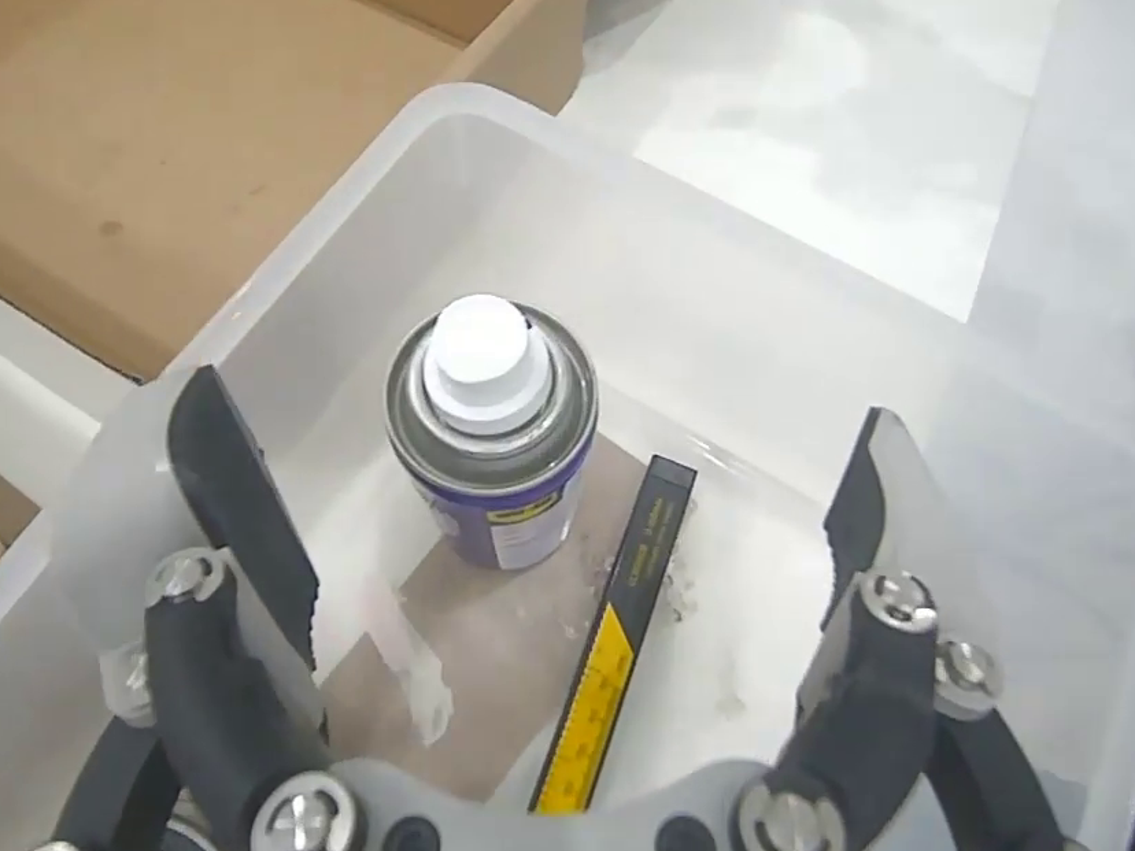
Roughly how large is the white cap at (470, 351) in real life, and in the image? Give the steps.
Actual span: about 2.4 cm
Endpoints: (438, 314), (528, 420)
Span in the image = sqrt((528 - 438)^2 + (420 - 314)^2) = 139 px
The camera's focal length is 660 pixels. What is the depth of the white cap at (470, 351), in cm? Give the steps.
Depth = focal length * actual span / span in the image = 660 * 2.4 / 139 = 11.4 cm
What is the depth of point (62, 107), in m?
0.276
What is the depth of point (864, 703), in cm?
7.3
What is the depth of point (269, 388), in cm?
16.1
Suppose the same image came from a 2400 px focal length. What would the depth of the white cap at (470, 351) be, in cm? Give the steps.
Depth = focal length * actual span / span in the image = 2400 * 2.4 / 139 = 41.4 cm
